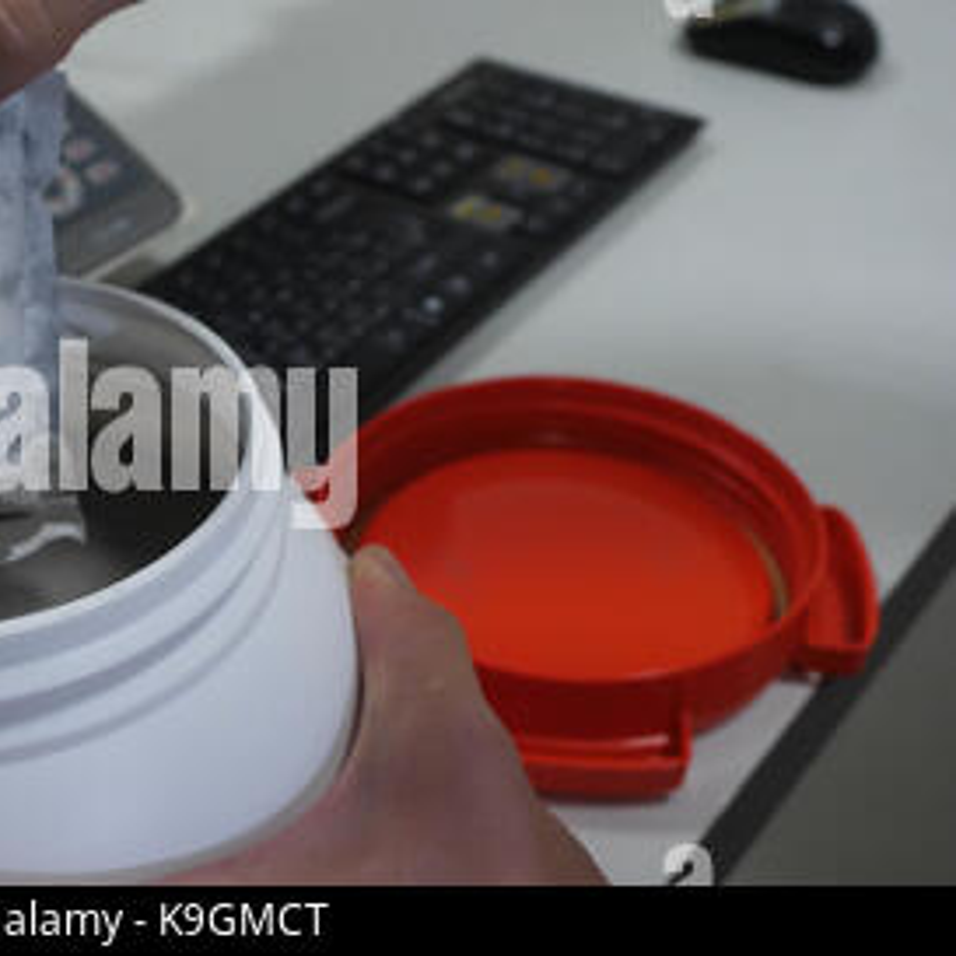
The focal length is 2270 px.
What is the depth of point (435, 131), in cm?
78.7
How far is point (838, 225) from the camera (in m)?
0.76
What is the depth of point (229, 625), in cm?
43.7
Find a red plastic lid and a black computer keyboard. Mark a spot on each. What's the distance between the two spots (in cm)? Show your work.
Red plastic lid: pixel (611, 569), depth ≈ 60.9 cm
Black computer keyboard: pixel (421, 222), depth ≈ 73.8 cm
Offset in the image plane ≈ 11.3 cm
Depth offset = 73.8 - 60.9 = 12.9 cm
Straight-line distance = √(offset in the image plane² + depth offset²) = √(11.3² + 12.9²) = 17.1 cm
